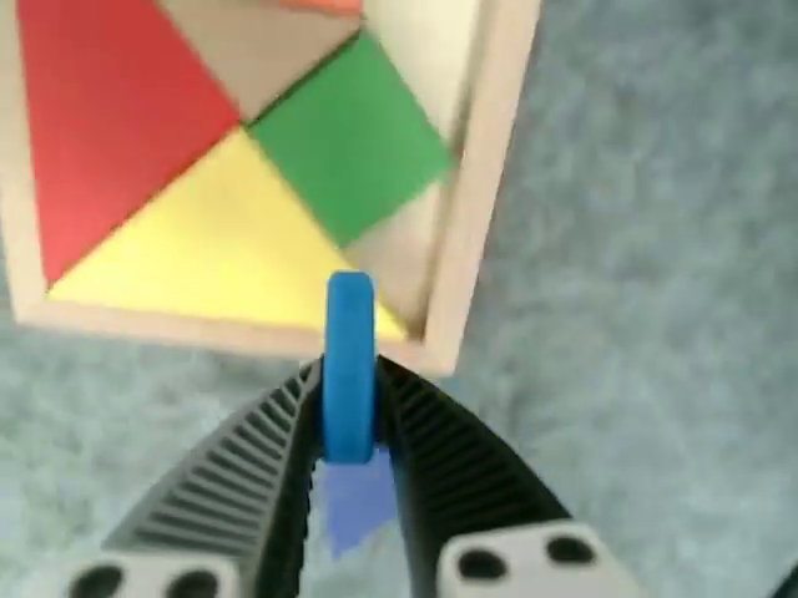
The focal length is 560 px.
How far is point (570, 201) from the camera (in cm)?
15.2
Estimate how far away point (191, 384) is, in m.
0.17
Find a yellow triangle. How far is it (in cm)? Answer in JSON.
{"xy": [206, 248], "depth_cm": 14.9}
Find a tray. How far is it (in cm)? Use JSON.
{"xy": [485, 173], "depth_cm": 14.1}
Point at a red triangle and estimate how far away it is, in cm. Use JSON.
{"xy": [106, 112], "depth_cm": 13.6}
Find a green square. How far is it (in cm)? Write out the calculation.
Pixel: (348, 142)
Opposite edges: (304, 78), (404, 202)
Span in the image = sqrt((404 - 304)^2 + (202 - 78)^2) = 159 px
Physical span: about 3.8 cm
Distance from the camera = focal length * physical span / span in the image = 560 * 3.8 / 159 = 13.4 cm
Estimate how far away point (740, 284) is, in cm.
16.1
